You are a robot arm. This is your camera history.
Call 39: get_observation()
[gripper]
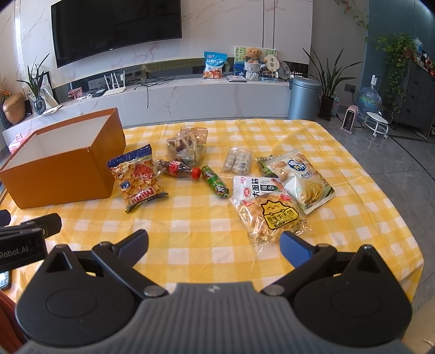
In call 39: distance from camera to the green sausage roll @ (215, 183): 36.3 cm
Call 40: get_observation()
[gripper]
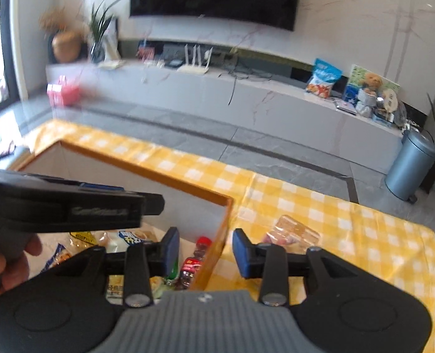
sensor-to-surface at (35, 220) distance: 8.3 cm
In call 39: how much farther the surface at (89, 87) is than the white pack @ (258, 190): 112.9 cm
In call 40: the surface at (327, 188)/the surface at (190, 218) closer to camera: The surface at (190, 218)
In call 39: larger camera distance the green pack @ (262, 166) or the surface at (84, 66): The surface at (84, 66)
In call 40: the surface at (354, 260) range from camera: 32.6 cm
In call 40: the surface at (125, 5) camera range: 138.9 cm
